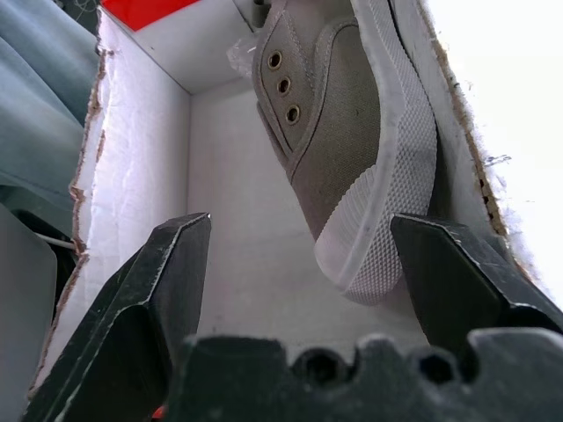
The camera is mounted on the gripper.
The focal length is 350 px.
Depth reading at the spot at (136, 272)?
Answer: 0.065 m
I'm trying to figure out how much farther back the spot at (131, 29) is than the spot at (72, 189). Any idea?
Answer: 0.063 m
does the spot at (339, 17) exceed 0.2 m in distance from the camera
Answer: no
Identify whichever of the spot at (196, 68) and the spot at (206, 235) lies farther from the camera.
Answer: the spot at (196, 68)
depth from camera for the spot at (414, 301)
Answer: 0.088 m
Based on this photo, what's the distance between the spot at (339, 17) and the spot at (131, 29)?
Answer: 0.141 m
